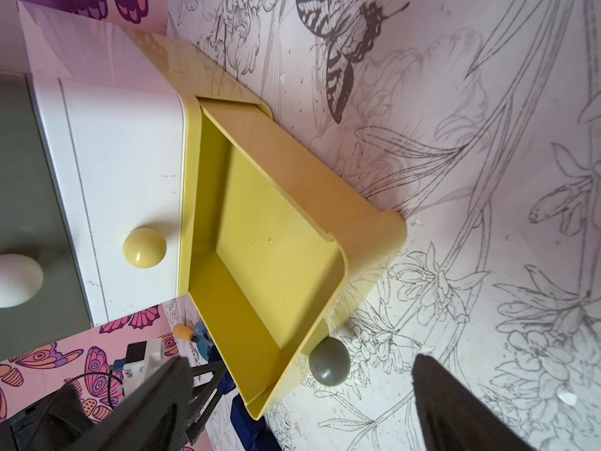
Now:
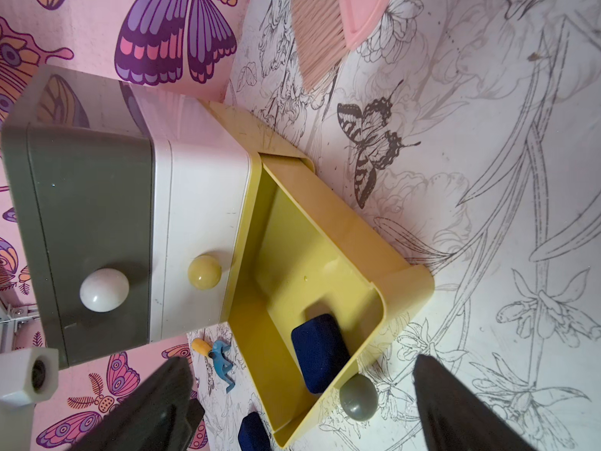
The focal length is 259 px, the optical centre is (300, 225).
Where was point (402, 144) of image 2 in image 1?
[384, 16]
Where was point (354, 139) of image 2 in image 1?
[321, 32]
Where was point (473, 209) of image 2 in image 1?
[490, 74]
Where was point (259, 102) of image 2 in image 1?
[204, 28]
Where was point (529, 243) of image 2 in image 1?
[579, 97]
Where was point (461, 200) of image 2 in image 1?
[472, 66]
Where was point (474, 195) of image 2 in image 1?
[491, 53]
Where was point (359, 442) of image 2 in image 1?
[360, 404]
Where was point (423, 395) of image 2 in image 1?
on the gripper
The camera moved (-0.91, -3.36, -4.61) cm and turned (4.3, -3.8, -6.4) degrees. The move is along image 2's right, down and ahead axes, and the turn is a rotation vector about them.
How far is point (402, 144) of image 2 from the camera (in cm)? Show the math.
Match in image 1: (384, 16)
Lens distortion: small, but non-square pixels can throw off triangulation
Depth: about 18.8 cm
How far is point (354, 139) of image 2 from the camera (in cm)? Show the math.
Match in image 1: (321, 32)
Lens distortion: small, but non-square pixels can throw off triangulation
Depth: about 22.3 cm
